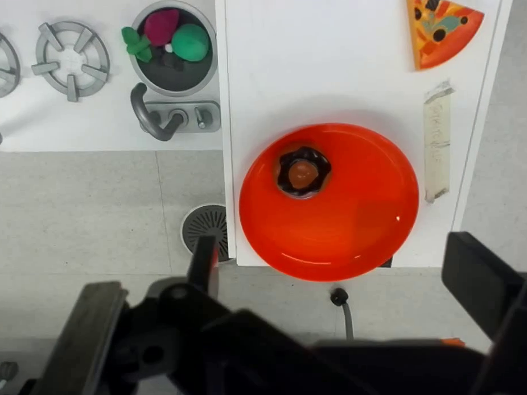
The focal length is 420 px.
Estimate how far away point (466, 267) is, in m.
0.15
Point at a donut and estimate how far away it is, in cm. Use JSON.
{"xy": [302, 173], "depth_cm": 41.9}
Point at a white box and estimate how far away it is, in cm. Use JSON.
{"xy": [303, 62], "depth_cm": 39.5}
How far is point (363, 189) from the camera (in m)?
0.44
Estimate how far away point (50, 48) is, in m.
0.75
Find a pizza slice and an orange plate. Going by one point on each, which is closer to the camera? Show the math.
Pizza slice: at (443, 34), depth ≈ 36.4 cm
Orange plate: at (337, 224), depth ≈ 46.4 cm
Depths: 36.4 < 46.4
Closer to the camera: pizza slice
